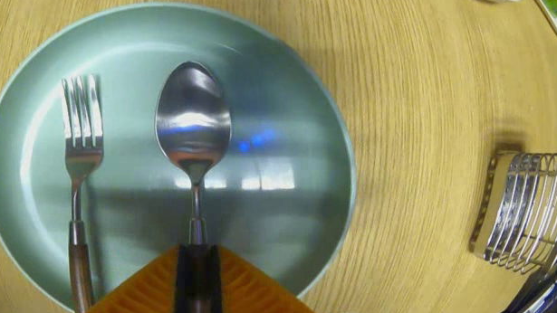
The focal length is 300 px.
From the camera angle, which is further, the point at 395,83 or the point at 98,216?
the point at 395,83

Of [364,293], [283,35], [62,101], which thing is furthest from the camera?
[364,293]

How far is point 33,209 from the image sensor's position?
0.135 meters

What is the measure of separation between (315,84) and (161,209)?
0.373ft

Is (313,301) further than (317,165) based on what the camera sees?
Yes

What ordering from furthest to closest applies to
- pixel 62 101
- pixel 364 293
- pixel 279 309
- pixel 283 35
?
pixel 364 293 → pixel 283 35 → pixel 62 101 → pixel 279 309

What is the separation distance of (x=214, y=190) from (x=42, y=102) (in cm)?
12.0

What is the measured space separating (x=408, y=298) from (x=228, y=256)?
0.568 ft

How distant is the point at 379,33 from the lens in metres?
0.181

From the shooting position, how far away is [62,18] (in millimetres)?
140

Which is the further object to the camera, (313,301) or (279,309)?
(313,301)

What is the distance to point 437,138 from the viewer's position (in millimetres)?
193

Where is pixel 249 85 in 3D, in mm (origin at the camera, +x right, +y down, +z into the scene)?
(-15, -44, 156)

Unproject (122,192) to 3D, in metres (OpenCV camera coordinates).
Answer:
(-0.087, 0.025, 0.151)

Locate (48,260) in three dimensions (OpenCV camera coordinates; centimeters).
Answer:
(-13.6, 8.2, 13.4)

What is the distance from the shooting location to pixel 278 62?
147 millimetres

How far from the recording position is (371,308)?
197 mm

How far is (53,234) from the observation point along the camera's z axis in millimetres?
141

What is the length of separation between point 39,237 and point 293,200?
15.9cm

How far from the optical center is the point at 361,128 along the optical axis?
0.181 meters

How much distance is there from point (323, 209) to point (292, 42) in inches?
4.44

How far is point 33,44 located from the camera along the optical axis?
13.7cm

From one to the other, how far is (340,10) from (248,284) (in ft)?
0.621
